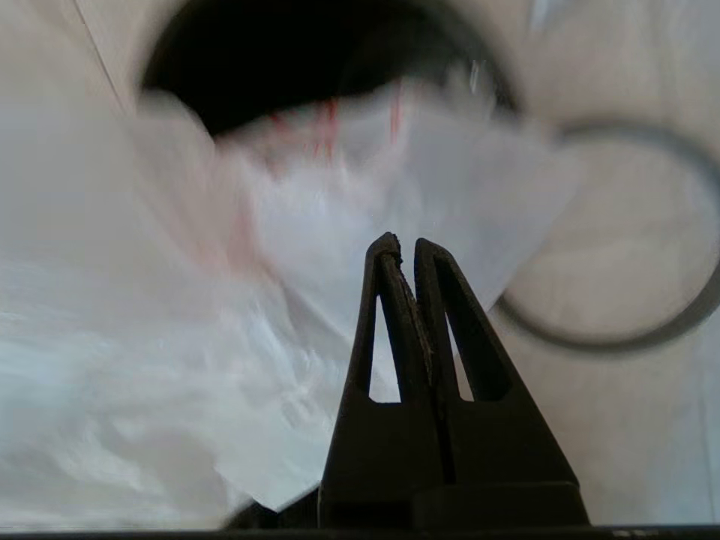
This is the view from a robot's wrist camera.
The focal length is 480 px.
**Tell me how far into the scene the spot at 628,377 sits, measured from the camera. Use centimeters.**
54.8

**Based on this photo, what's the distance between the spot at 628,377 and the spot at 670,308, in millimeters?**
97

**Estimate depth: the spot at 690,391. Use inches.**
20.8

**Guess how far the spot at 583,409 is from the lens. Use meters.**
0.582

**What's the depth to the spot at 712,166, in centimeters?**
44.2

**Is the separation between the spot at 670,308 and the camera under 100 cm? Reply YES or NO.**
YES

